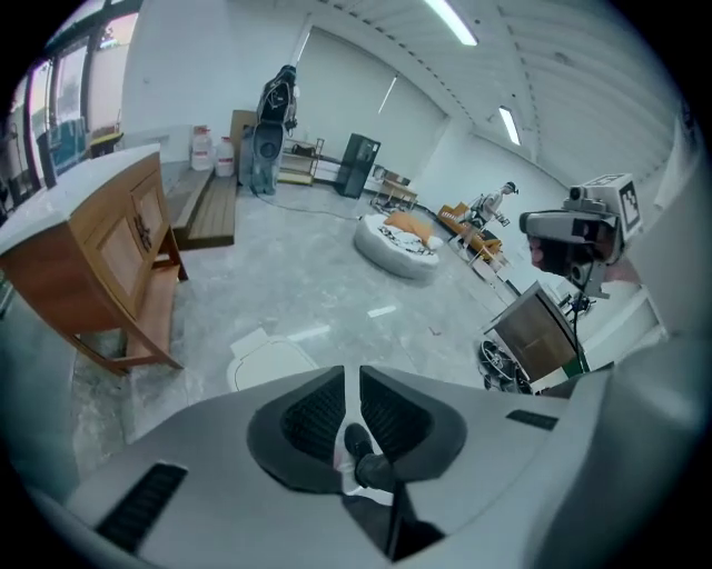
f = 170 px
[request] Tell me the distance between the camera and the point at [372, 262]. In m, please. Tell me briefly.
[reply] It's roughly 1.60 m from the lens.
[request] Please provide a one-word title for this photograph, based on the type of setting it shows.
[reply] Workshop
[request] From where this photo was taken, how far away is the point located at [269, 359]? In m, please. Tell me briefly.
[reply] That's 0.38 m.
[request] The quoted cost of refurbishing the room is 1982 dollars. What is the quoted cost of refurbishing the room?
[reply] 1982 dollars
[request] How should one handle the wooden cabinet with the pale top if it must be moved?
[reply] Lift it with two people, keeping its doors closed
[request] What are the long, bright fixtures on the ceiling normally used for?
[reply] Lighting the room
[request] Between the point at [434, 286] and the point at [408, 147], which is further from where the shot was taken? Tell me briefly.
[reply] The point at [408, 147] is more distant.
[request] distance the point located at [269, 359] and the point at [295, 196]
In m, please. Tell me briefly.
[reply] Somewhere around 2.29 m.
